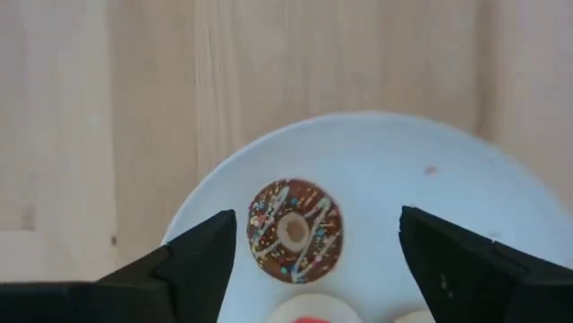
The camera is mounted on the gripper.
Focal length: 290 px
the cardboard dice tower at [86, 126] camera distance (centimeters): No cardboard dice tower visible
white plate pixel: [421, 179]
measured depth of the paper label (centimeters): Not in frame
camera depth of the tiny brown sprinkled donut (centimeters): 12.4
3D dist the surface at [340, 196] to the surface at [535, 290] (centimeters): 9.5
